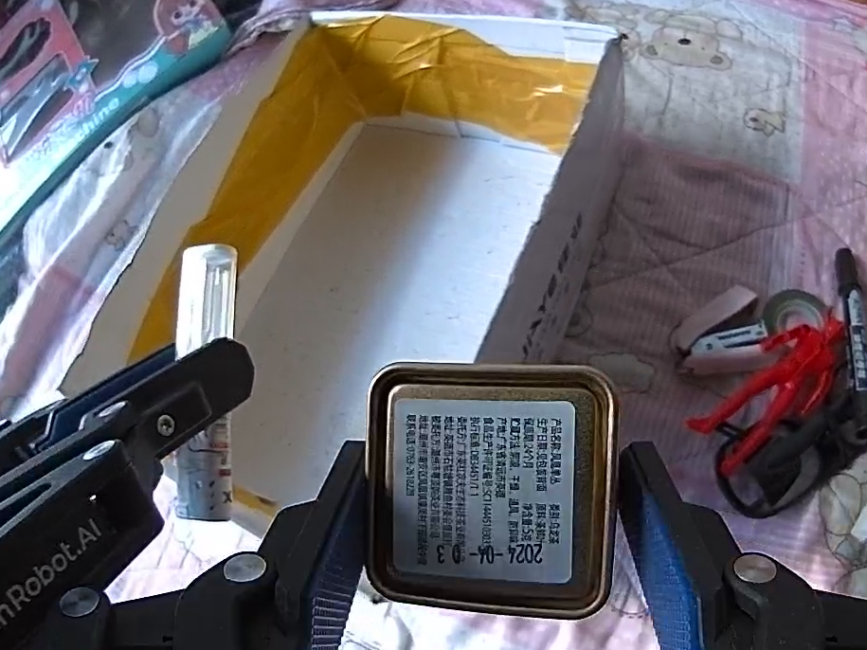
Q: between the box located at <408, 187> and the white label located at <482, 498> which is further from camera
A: the box
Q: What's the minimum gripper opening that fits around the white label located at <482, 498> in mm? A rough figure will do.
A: 33mm
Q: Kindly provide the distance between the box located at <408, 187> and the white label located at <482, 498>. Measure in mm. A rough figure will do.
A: 355mm
